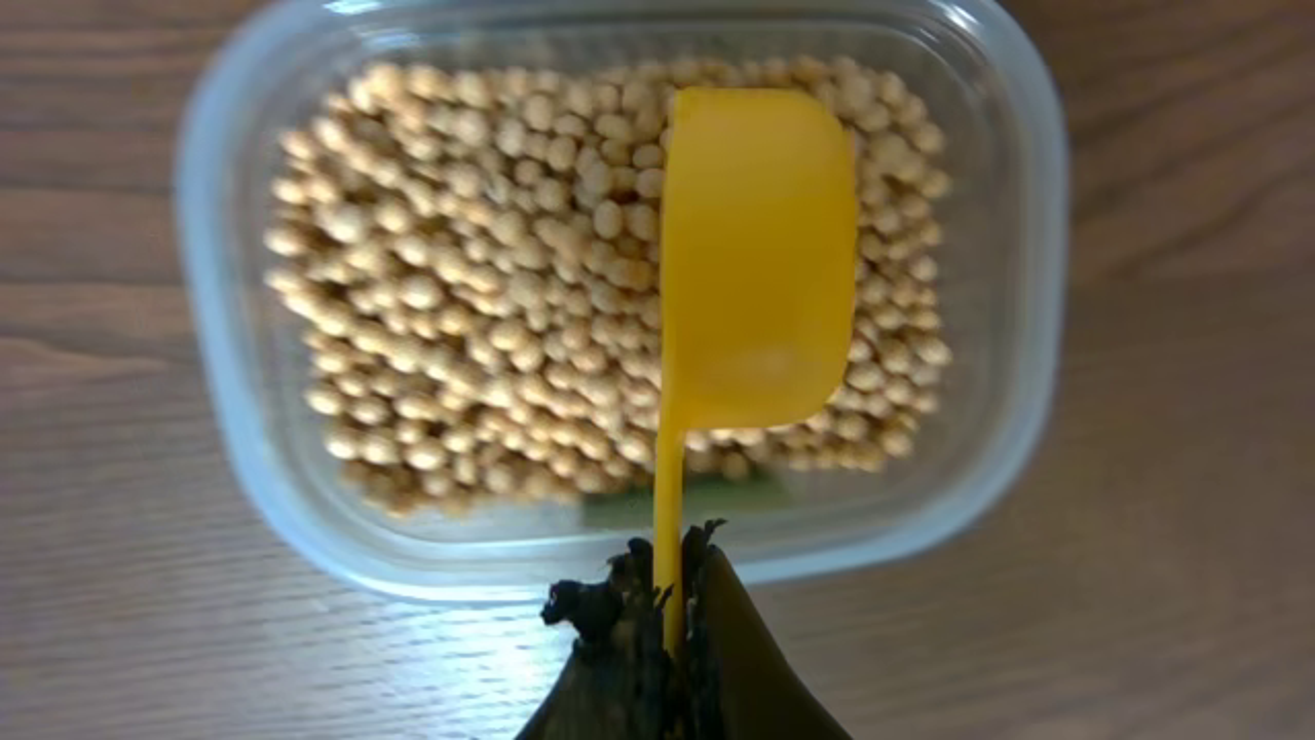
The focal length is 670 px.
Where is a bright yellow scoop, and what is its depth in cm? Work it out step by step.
Pixel: (761, 208)
Edge pixels: (665, 345), (846, 350)
Span in pixels = √((846 − 665)² + (350 − 345)²) = 181 px
Actual span ≈ 3.0 cm
Depth = focal length × actual span / span in pixels = 670 × 3.0 / 181 = 11.1 cm
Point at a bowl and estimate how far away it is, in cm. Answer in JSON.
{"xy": [847, 521], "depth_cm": 14.2}
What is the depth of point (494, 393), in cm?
13.8
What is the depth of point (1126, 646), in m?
0.238
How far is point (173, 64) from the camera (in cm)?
17.2
